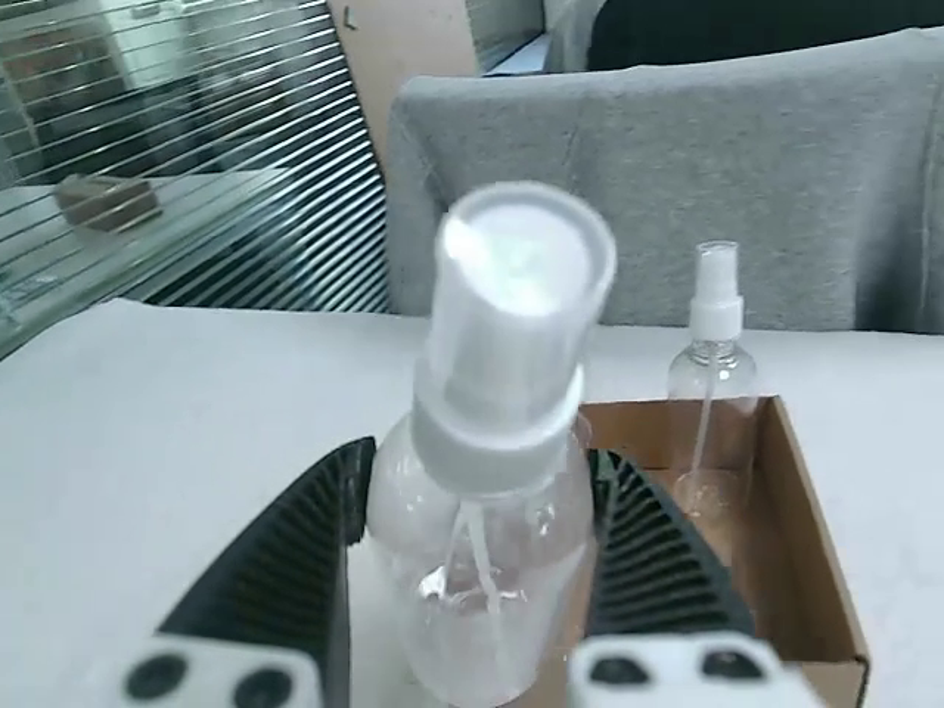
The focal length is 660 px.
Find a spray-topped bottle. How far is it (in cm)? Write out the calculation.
Pixel: (713, 376)
Opposite edges: (670, 404), (755, 404)
Apparent span = 755 - 670 = 85 px
Physical span ≈ 4.0 cm
Depth = focal length * physical span / apparent span = 660 * 4.0 / 85 = 31.1 cm
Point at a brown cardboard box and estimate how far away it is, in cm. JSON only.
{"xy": [788, 575], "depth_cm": 31.5}
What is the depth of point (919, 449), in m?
0.37
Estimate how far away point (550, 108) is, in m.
0.46
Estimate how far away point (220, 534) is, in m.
0.42
